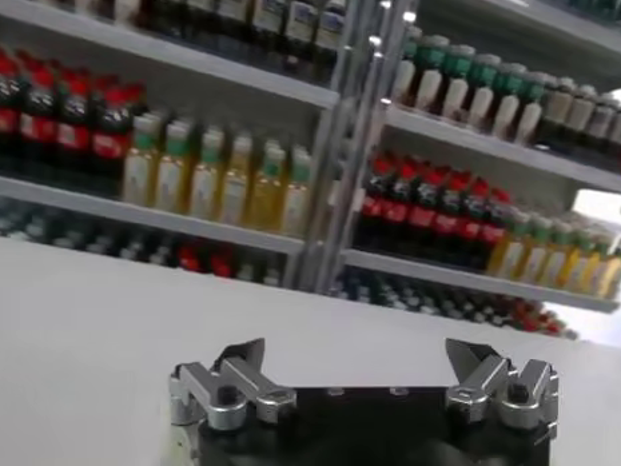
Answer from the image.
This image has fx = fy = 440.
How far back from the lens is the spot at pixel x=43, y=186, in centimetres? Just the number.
96.4

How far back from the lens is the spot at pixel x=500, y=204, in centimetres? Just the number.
114.6

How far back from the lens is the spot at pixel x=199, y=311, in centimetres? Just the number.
49.1

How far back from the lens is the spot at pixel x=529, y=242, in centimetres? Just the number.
118.4

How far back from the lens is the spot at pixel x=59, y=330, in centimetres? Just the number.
40.1

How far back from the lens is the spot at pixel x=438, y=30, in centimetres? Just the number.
132.5

